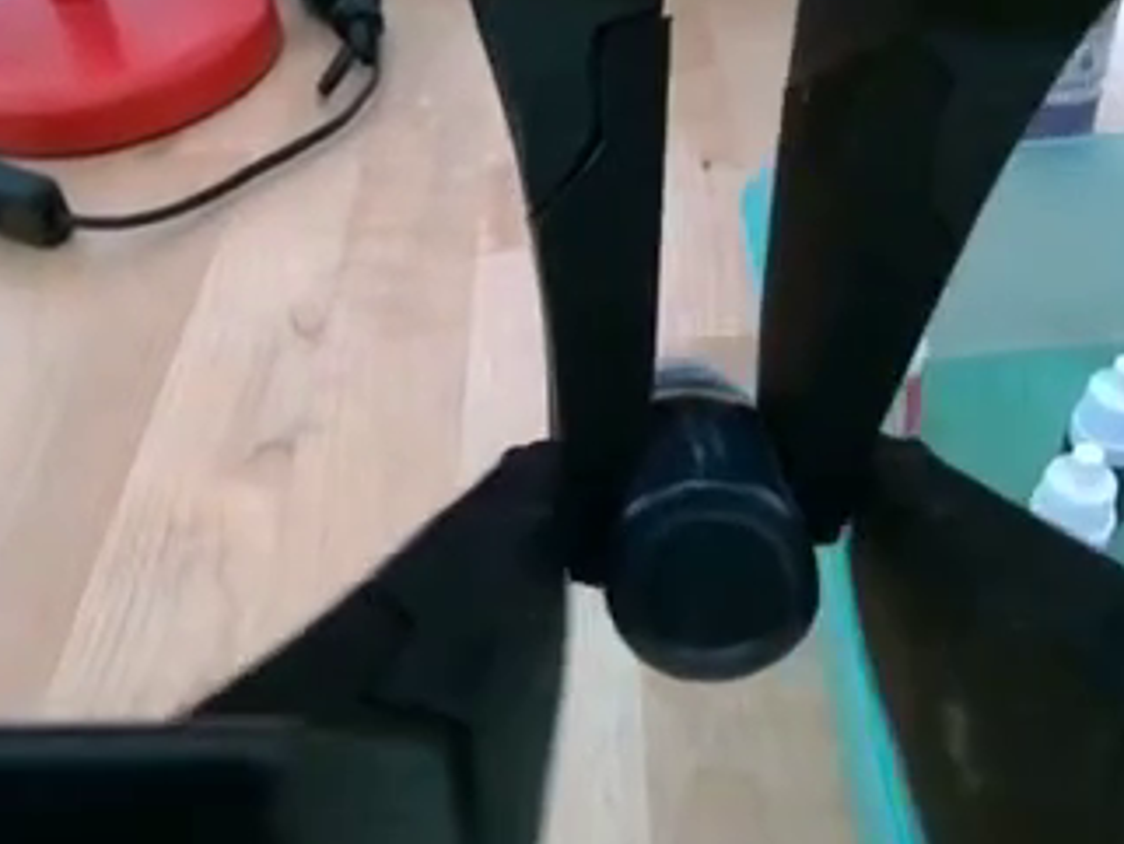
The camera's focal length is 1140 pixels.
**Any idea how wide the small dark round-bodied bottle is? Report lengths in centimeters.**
1.7 centimetres

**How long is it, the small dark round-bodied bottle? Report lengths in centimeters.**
2.9 centimetres

